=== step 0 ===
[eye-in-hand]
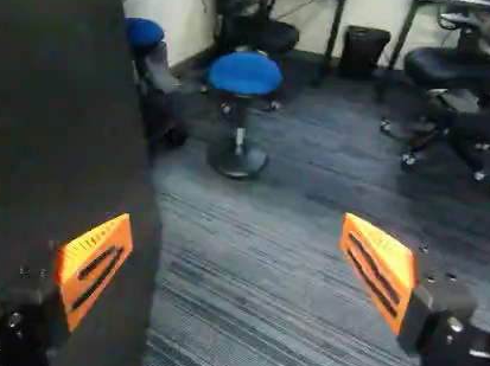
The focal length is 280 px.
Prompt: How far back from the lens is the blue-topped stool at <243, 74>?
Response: 1.23 meters

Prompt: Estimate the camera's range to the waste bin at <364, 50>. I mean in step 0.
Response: 2.47 meters

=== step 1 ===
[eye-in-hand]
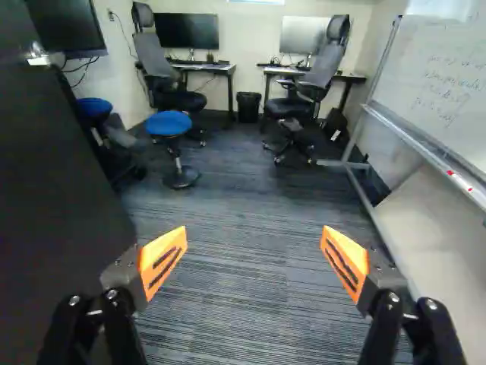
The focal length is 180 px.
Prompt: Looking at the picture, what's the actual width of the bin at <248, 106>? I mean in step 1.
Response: 0.32 meters

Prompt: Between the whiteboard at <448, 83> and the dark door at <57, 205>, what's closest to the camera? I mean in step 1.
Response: The dark door

